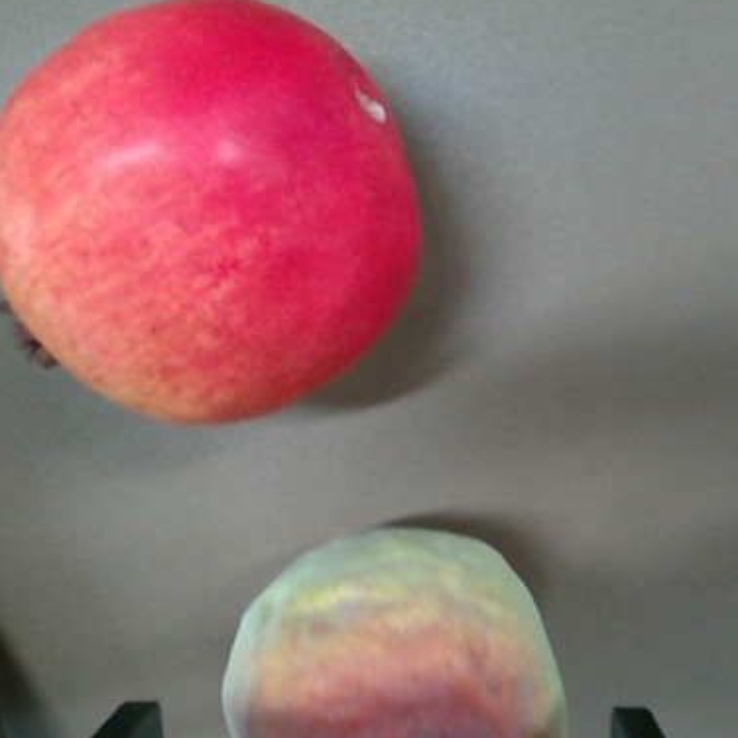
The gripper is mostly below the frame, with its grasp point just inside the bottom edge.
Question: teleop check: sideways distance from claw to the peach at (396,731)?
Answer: 2 mm right

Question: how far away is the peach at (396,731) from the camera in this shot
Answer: 137 mm

